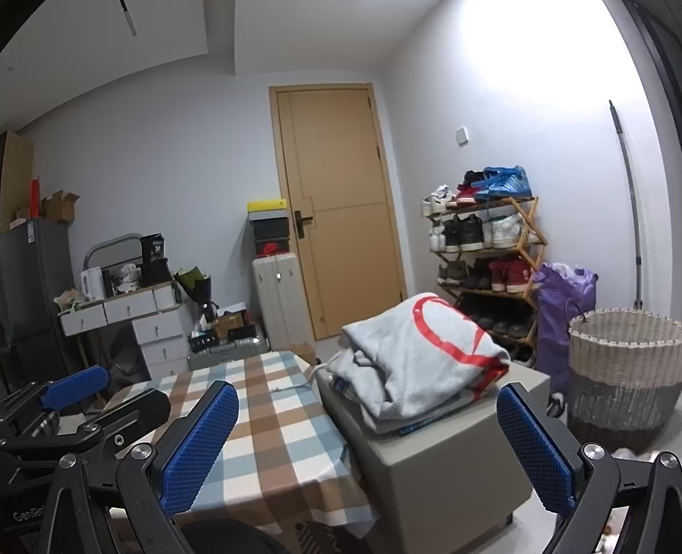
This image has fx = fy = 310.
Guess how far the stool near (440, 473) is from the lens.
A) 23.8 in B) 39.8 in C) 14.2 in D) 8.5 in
C)

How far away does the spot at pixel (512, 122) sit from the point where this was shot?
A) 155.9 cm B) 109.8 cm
B)

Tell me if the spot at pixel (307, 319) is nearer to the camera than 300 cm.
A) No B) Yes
B)

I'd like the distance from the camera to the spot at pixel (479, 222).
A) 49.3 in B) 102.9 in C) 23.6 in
A)

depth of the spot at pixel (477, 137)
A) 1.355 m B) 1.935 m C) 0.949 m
A)

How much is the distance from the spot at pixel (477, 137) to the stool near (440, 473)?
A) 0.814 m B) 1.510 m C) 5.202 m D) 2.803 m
B)

